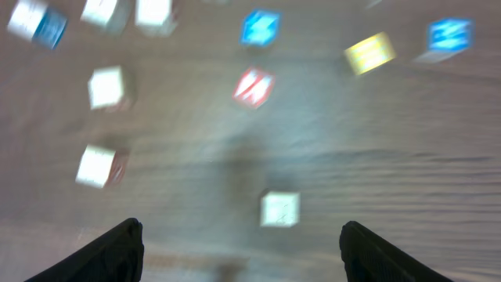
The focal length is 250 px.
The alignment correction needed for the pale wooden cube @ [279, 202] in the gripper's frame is 2.9 centimeters right and 8.5 centimeters down.
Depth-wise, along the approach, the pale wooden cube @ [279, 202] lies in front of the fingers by 12.7 centimeters.
